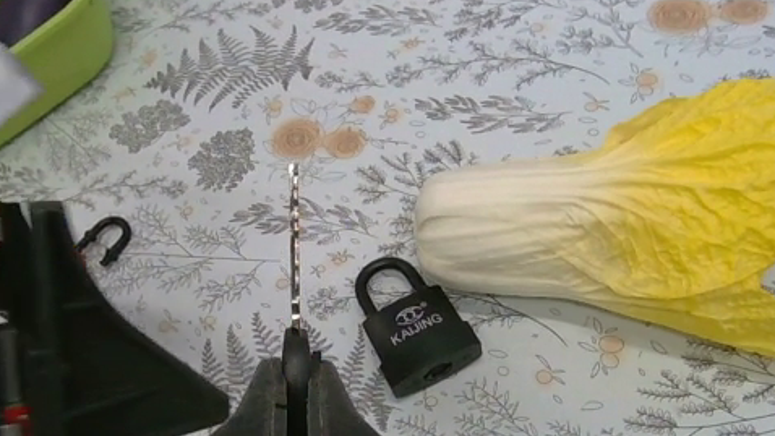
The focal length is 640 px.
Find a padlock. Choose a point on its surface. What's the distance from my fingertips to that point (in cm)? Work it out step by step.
Where the fingertips would meet: at (301, 376), depth ≈ 14.9 cm
Padlock: at (420, 336), depth ≈ 36.3 cm
Ahead = object depth - fingertip depth = 36.3 - 14.9 = 21.4 cm
Right of the fingertips ≈ 6.6 cm
Down from the fingertips ≈ 0.5 cm
Straight-line distance = √(ahead² + right² + down²) = √(21.4² + 6.6² + 0.5²) = 22.4 cm
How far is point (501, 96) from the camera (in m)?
0.463
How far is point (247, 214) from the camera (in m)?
0.472
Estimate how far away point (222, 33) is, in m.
0.579
